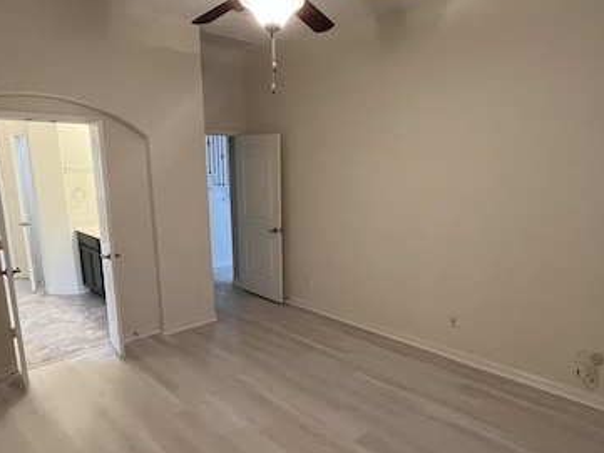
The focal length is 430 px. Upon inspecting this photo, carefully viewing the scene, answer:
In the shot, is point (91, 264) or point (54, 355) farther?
point (91, 264)

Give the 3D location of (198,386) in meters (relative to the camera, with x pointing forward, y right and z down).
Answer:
(3.31, -0.80, 1.27)

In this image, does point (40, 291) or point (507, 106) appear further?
point (40, 291)

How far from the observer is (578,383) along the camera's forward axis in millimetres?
3010

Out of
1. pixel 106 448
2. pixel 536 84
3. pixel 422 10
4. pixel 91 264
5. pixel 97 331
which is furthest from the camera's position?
pixel 91 264

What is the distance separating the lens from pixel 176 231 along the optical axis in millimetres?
4408

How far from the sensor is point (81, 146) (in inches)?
227

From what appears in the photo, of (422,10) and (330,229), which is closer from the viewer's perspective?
(422,10)

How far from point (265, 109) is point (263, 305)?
237cm

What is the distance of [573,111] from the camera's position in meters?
2.90

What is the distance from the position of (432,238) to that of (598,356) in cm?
150

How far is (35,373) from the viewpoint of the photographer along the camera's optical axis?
140 inches

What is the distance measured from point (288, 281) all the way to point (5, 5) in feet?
12.0

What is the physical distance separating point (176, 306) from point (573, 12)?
4.13m

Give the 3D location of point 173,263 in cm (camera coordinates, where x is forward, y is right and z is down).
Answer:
(441, -131, 40)

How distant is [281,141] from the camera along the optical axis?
5.09 metres

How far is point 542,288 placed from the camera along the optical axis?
3.14 meters

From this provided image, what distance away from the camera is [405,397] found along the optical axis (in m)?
3.11

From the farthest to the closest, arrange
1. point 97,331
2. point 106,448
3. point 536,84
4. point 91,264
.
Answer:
point 91,264, point 97,331, point 536,84, point 106,448

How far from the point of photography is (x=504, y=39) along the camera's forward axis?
3.19 m

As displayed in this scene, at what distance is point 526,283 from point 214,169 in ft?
17.4

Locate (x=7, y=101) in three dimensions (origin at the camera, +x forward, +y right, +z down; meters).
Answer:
(3.40, -2.22, -0.93)

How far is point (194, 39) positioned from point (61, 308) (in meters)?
3.45
